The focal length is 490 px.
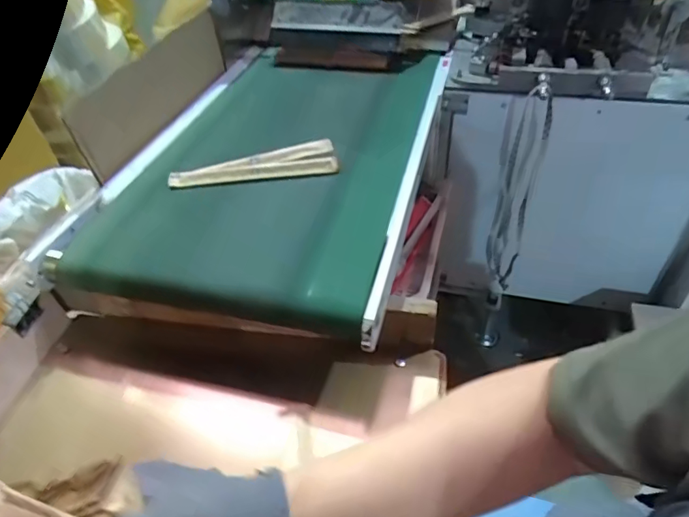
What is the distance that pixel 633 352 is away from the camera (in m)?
0.275

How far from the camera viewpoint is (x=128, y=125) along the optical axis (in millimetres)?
996

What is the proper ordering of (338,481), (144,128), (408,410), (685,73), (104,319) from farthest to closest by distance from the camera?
1. (144,128)
2. (685,73)
3. (104,319)
4. (408,410)
5. (338,481)

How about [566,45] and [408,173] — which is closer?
[408,173]

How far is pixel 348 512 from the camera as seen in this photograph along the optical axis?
0.923ft

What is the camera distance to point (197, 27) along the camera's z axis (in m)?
0.871

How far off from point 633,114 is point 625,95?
40mm

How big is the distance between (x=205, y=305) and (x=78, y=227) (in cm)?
22.1

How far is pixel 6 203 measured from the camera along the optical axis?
0.924 metres

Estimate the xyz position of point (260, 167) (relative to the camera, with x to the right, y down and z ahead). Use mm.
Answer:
(-117, -127, 682)

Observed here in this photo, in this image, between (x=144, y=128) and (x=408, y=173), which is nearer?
(x=408, y=173)

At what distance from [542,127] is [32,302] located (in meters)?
0.805

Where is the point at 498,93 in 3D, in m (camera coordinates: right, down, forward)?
(0.266, -0.286, 0.845)

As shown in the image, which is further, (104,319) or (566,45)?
(566,45)

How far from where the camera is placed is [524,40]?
0.851m

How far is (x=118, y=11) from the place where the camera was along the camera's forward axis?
165.1 cm

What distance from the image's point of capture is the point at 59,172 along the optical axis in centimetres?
103.4

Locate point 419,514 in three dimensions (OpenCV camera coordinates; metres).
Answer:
(0.046, 0.157, 0.300)

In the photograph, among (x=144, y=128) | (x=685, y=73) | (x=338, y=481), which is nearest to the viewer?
(x=338, y=481)

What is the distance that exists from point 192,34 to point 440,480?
2.820 feet

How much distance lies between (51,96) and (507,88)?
1311mm

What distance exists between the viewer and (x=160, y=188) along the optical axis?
67.6 centimetres

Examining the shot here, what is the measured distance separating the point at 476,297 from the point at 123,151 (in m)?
0.863
